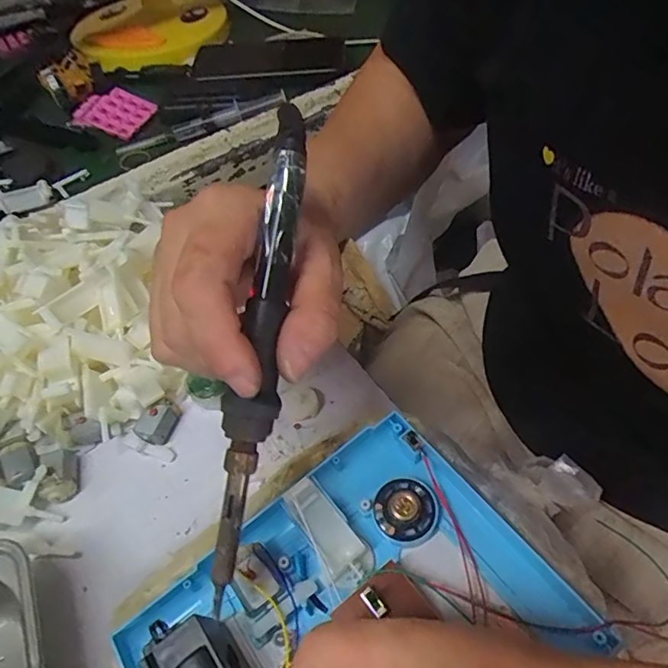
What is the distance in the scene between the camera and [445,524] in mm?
237

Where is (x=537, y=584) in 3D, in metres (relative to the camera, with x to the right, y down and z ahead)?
(0.088, 0.108, 0.216)

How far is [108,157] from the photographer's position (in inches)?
19.89

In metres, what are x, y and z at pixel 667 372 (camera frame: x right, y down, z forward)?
(0.141, 0.016, 0.213)

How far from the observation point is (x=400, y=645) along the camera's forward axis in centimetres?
16.1

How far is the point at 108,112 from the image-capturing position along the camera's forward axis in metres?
0.523

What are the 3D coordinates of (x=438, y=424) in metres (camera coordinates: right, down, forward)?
(0.075, 0.065, 0.362)

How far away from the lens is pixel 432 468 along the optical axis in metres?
0.247

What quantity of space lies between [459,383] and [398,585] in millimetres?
186

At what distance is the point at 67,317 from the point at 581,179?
300 mm

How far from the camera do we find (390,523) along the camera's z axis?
23.4 centimetres

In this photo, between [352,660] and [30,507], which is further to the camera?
[30,507]

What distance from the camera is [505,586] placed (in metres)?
0.217

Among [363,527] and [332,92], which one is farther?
[332,92]

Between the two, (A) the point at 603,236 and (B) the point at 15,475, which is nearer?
(A) the point at 603,236

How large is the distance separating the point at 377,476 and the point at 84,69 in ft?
1.884

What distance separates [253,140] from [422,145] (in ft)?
0.615

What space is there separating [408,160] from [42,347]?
0.269m

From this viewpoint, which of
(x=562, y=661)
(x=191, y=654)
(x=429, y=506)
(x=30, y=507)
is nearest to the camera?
(x=562, y=661)

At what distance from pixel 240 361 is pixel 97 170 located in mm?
415

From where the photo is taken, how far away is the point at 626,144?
17.3cm

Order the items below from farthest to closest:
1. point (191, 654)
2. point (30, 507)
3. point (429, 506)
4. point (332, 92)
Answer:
point (332, 92), point (30, 507), point (429, 506), point (191, 654)

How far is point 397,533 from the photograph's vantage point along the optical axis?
9.10 inches
